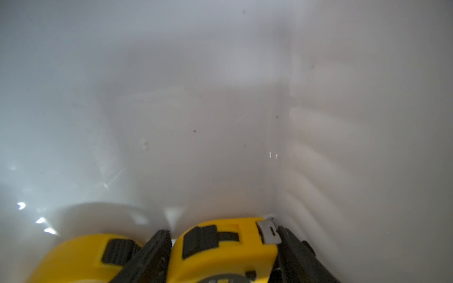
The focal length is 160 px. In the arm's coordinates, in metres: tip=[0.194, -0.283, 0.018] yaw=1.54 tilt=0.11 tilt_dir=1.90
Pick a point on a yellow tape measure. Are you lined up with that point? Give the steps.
Yellow tape measure: at (225, 250)
Where the gripper would land: (224, 237)
Gap right in the picture ≈ -0.001 m
Gap up in the picture ≈ 0.016 m, ignoring height (the point only appears below the landing spot because of the viewpoint)
Picture right, in the arm's axes = (cos(yaw), sin(yaw)) = (cos(1.54), sin(1.54)) = (0.031, 1.000)
Picture up, in the arm's axes = (-sin(yaw), cos(yaw)) = (-1.000, 0.031)
Move = gap right × picture right + gap up × picture up = -0.001 × (0.031, 1.000) + 0.016 × (-1.000, 0.031) = (-0.016, -0.001) m
Target = tip + move = (0.194, -0.283) + (-0.016, -0.001) = (0.178, -0.284) m
Distance to move = √((-0.016)² + (-0.001)²) = 0.016 m
Lined up (within 0.02 m)? 0.016 < 0.02, so yes
